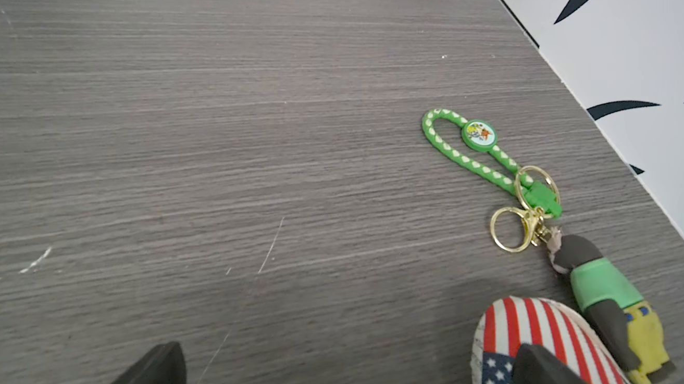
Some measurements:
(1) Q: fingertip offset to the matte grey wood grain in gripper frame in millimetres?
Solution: left by 121 millimeters; up by 27 millimeters; forward by 132 millimeters
